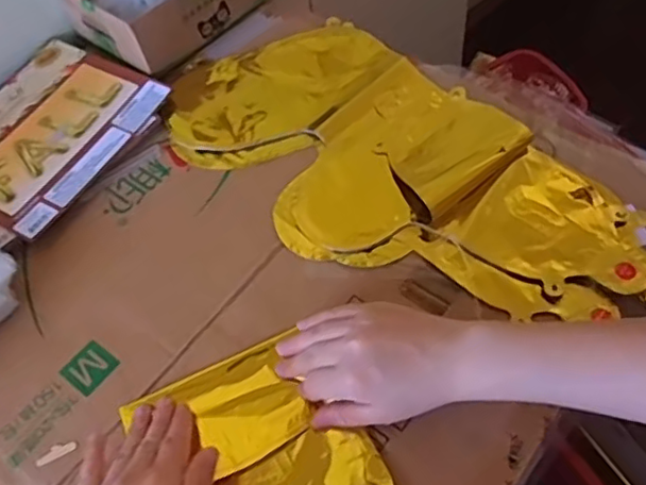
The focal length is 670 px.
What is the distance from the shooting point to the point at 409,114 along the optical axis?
23.76 inches

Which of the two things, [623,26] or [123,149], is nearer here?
[123,149]

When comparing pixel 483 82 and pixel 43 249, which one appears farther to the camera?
pixel 483 82

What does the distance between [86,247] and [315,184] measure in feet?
0.651

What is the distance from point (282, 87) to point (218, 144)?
88mm

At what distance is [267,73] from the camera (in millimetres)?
661

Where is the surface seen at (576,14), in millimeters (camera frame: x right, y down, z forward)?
(739, -664, 1907)

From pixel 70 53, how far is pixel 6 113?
0.086m

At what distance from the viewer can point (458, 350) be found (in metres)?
0.426

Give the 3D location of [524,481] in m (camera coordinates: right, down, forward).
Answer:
(0.135, 0.159, 0.444)

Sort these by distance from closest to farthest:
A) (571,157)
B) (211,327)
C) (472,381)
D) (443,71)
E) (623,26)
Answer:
(472,381), (211,327), (571,157), (443,71), (623,26)

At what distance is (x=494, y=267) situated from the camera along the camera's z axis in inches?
20.53

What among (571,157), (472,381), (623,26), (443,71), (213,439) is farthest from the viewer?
(623,26)

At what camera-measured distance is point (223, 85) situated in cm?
65.9

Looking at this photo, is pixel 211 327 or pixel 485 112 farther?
pixel 485 112

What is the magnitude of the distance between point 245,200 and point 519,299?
24.1cm

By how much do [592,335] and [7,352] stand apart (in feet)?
1.400

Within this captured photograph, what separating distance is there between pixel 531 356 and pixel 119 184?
0.384m

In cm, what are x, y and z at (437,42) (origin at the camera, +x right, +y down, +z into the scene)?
(27.8, -48.5, 160.1)

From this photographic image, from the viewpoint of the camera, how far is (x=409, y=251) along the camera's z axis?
53.2cm

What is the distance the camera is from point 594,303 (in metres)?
0.501

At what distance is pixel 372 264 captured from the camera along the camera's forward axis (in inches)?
20.94

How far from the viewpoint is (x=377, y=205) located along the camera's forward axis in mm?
563
